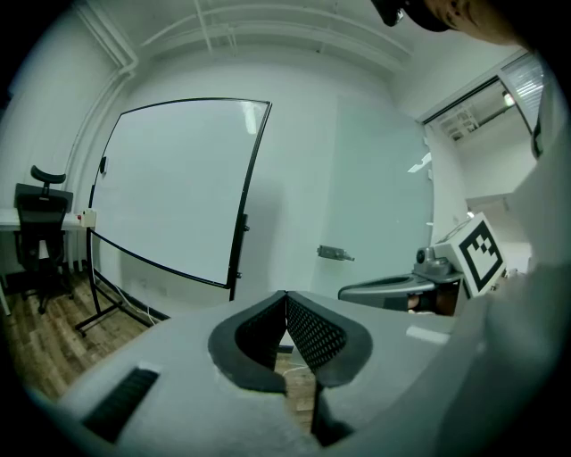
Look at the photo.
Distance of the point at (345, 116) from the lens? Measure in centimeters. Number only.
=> 94.5
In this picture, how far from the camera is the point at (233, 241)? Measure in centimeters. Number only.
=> 52.5
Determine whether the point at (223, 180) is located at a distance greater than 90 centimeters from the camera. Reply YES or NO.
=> NO
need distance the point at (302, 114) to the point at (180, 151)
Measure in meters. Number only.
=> 0.960
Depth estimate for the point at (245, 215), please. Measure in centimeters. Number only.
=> 52.9
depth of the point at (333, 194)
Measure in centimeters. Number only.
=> 96.0
